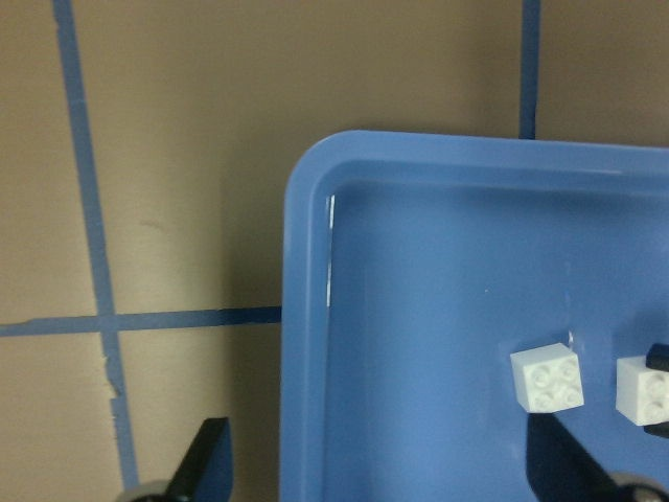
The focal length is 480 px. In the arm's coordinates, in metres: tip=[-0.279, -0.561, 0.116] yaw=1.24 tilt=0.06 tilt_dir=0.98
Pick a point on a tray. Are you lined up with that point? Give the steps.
Tray: at (444, 255)
Going straight down, the gripper lands at: (347, 324)
Gap right in the image ≈ 0.057 m
Gap up in the image ≈ 0.038 m
Image right, in the arm's axes = (cos(yaw), sin(yaw)) = (cos(1.24), sin(1.24)) = (0.325, 0.946)
Image up, in the arm's axes = (-sin(yaw), cos(yaw)) = (-0.946, 0.325)
Move = gap right × image right + gap up × image up = 0.057 × (0.325, 0.946) + 0.038 × (-0.946, 0.325) = (-0.017, 0.066) m
Goal = tip + move = (-0.279, -0.561) + (-0.017, 0.066) = (-0.296, -0.495) m
Length of the move = √((-0.017)² + 0.066²) = 0.068 m
Lined up (within 0.02 m)? 0.068 ≥ 0.02, so no
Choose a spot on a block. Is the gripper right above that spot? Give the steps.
Block: at (547, 371)
Going straight down, the gripper lands at: (347, 324)
Gap right in the image ≈ 0.111 m
Gap up in the image ≈ -0.027 m
Image right, in the arm's axes = (cos(yaw), sin(yaw)) = (cos(1.24), sin(1.24)) = (0.325, 0.946)
Image up, in the arm's axes = (-sin(yaw), cos(yaw)) = (-0.946, 0.325)
Move = gap right × image right + gap up × image up = 0.111 × (0.325, 0.946) + (-0.027) × (-0.946, 0.325) = (0.062, 0.096) m
Goal = tip + move = (-0.279, -0.561) + (0.062, 0.096) = (-0.217, -0.465) m
Length of the move = √(0.062² + 0.096²) = 0.114 m
Lined up (within 0.02 m)? 0.114 ≥ 0.02, so no
